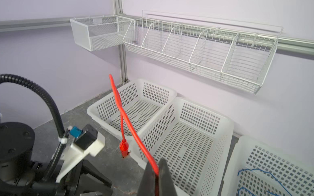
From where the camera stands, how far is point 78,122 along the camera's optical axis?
0.635 metres

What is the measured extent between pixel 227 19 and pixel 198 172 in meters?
0.510

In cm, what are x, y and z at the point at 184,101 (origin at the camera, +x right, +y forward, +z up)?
(12.7, 63.0, -1.5)

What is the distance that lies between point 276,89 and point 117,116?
25.68 inches

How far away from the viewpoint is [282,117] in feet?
1.694

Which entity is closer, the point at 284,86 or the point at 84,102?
the point at 284,86

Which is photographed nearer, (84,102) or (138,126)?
(138,126)

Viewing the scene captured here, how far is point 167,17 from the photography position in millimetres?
603

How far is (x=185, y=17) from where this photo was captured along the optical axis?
554mm

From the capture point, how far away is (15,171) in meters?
0.194

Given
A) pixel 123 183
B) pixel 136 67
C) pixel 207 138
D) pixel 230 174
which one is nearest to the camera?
pixel 230 174

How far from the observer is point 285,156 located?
1.415 feet

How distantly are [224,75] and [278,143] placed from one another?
15.36 inches

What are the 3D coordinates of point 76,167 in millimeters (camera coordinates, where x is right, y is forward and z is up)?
(-156, 267, -124)

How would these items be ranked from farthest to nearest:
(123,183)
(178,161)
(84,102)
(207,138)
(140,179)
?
(84,102)
(207,138)
(178,161)
(123,183)
(140,179)

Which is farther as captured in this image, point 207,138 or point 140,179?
point 207,138

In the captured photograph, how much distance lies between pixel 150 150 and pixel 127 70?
23.56 inches

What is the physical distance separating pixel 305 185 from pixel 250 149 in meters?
0.149

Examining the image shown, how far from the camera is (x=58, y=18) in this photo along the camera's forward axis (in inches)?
21.87

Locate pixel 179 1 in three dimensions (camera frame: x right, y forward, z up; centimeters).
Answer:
(9.4, 54.5, 37.8)

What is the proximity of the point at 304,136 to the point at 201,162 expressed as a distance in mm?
377

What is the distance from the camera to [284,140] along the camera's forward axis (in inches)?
21.40

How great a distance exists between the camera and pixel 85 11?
639 millimetres
